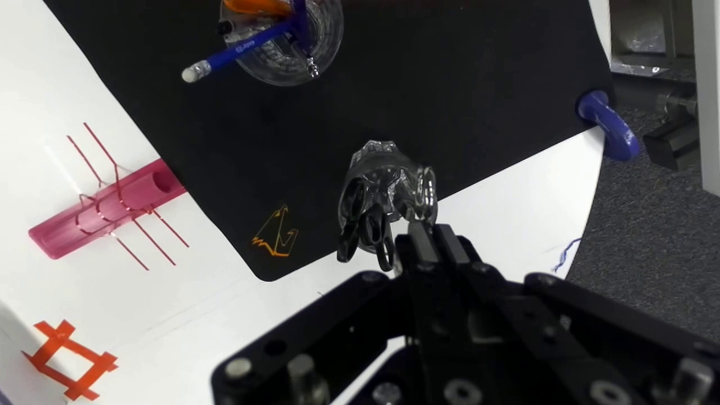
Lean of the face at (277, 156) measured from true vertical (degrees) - 90 deg
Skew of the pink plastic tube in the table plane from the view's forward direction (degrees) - 66 deg
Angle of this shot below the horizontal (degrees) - 67 deg
